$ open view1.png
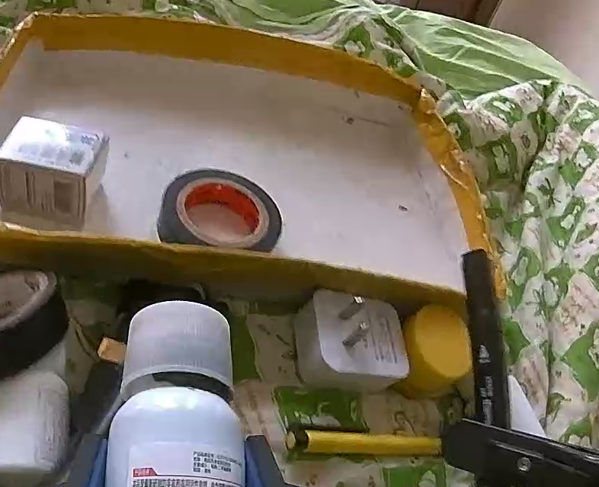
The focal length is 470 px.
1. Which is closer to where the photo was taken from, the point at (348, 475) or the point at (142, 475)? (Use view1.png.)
When the point at (348, 475) and the point at (142, 475) are compared by distance to the camera, the closer is the point at (142, 475).
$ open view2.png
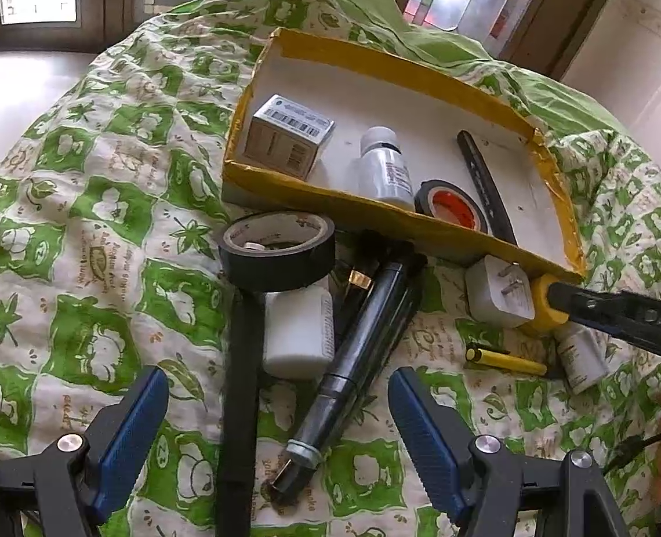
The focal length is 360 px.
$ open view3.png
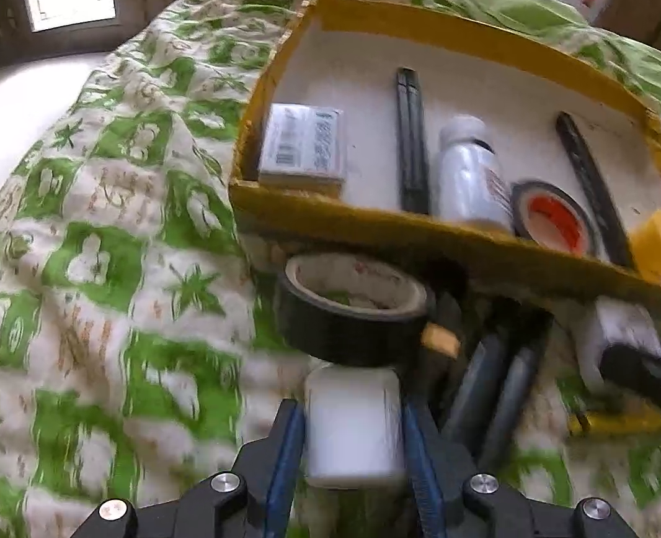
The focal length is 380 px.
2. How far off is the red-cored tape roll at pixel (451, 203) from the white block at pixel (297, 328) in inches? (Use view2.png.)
The actual distance between the white block at pixel (297, 328) and the red-cored tape roll at pixel (451, 203) is close to 6.7 inches.
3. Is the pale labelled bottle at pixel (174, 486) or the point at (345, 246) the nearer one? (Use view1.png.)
Comparing the pale labelled bottle at pixel (174, 486) with the point at (345, 246), the nearer to the camera is the pale labelled bottle at pixel (174, 486).
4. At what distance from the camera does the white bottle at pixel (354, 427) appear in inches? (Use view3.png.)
The estimated depth of the white bottle at pixel (354, 427) from the camera is 4.1 inches.
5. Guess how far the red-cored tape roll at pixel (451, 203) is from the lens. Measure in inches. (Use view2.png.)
The distance between the lens and the red-cored tape roll at pixel (451, 203) is 10.3 inches.
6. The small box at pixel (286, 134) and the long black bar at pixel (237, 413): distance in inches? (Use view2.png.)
The long black bar at pixel (237, 413) lies at a distance from the small box at pixel (286, 134) of about 6.3 inches.
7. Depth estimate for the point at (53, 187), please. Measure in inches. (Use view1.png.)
The distance from the camera to the point at (53, 187) is 7.5 inches.
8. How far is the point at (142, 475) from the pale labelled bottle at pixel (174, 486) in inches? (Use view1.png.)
The real-world distance between the point at (142, 475) and the pale labelled bottle at pixel (174, 486) is approximately 0.3 inches.
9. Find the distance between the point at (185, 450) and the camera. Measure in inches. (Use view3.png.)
In camera coordinates, the point at (185, 450) has a depth of 4.2 inches.
